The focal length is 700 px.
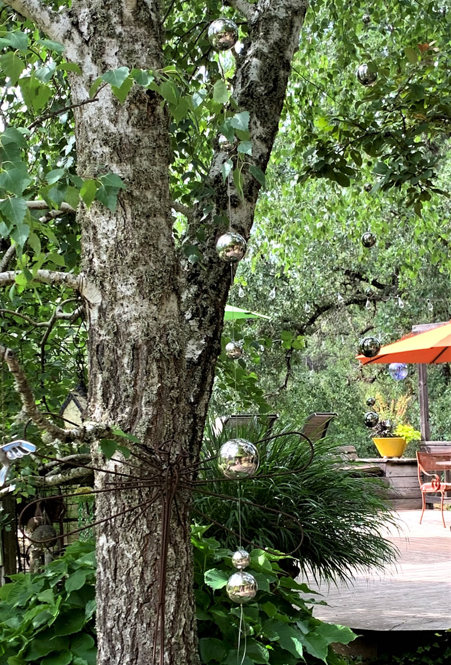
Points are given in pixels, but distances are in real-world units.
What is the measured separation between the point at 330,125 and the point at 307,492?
1693 mm

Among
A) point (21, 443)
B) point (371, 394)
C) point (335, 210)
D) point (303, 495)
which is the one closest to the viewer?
point (21, 443)

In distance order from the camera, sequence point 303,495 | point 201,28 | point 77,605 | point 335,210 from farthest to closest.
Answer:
point 335,210 → point 303,495 → point 201,28 → point 77,605

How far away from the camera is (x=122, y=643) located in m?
1.39

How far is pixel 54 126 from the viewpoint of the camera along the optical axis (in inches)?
110

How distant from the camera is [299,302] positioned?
11422 mm

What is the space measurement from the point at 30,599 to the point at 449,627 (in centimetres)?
208

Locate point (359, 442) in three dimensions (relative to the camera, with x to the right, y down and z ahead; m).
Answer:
(2.38, 1.96, 12.45)

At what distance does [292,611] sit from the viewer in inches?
81.7

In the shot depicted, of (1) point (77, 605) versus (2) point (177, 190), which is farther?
(2) point (177, 190)

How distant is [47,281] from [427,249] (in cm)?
472

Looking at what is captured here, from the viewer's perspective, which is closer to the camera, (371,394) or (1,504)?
(1,504)

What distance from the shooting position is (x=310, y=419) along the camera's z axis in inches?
204

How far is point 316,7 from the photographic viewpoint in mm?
3701

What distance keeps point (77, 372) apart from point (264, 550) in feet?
3.75

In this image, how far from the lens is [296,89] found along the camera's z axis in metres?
4.13

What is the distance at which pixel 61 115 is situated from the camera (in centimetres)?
273

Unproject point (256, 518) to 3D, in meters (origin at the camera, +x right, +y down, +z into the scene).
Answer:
(0.14, 0.83, 3.13)

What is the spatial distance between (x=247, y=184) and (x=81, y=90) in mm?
605

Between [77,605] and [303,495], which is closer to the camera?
[77,605]

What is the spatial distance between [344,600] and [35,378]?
230 centimetres

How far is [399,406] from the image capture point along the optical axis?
443 inches

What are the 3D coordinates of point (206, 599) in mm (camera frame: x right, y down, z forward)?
(-50, 721, 1893)
